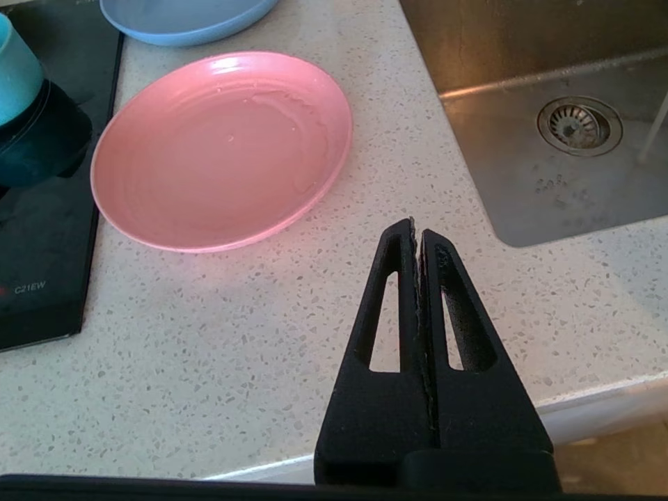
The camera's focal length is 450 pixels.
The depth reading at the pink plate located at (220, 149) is 38 centimetres.
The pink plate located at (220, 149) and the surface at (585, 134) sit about 50 centimetres from each other.
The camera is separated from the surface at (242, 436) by 26 centimetres.
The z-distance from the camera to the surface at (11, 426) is 29 centimetres.
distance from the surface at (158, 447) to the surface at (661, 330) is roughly 31 centimetres
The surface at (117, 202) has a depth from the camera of 34 centimetres.
